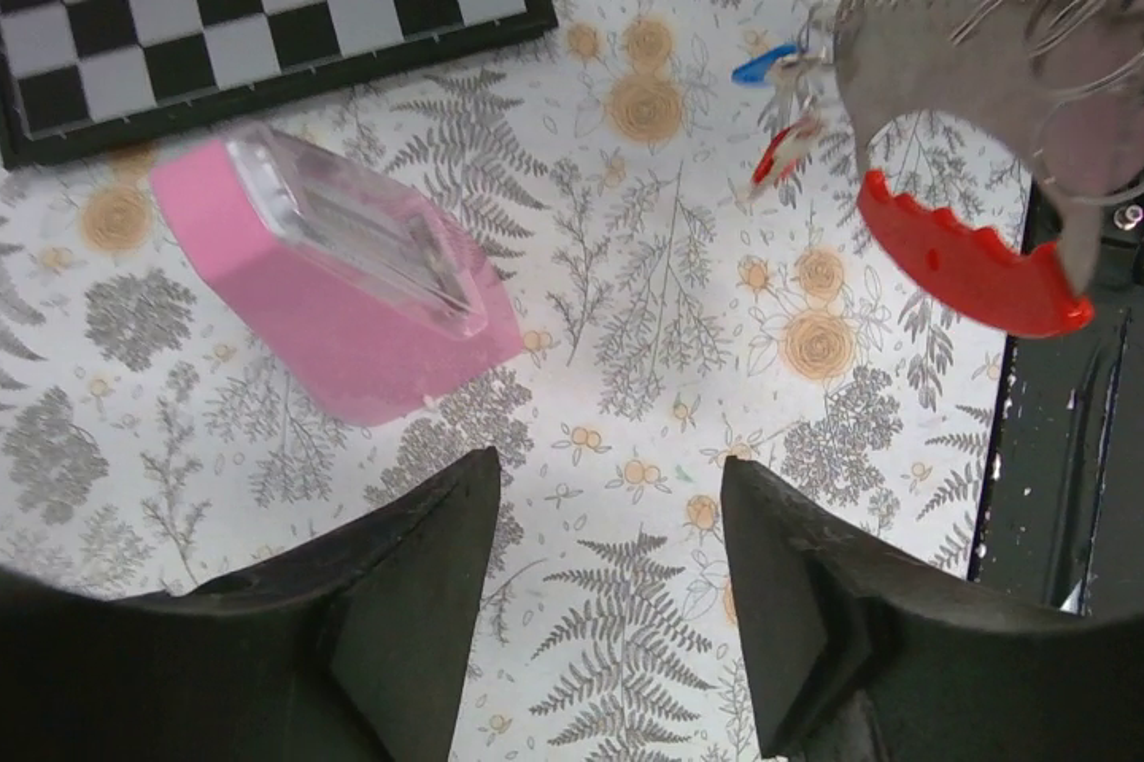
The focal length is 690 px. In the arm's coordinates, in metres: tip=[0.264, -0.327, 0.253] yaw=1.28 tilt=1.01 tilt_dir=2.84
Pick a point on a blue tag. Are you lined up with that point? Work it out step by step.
Blue tag: pixel (749, 75)
Spot straight below the gripper: (605, 478)
Gap right in the picture ≈ 0.084 m
Gap up in the picture ≈ 0.237 m
Picture right, in the arm's axes = (cos(yaw), sin(yaw)) = (cos(1.28), sin(1.28)) = (0.287, 0.958)
Picture up, in the arm's axes = (-sin(yaw), cos(yaw)) = (-0.958, 0.287)
Move = gap right * picture right + gap up * picture up = 0.084 * (0.287, 0.958) + 0.237 * (-0.958, 0.287) = (-0.203, 0.148) m
Goal = tip + move = (0.264, -0.327) + (-0.203, 0.148) = (0.061, -0.179) m
Distance to move = sqrt((-0.203)^2 + 0.148^2) = 0.251 m
Lined up (within 0.02 m)? 0.251 >= 0.02, so no
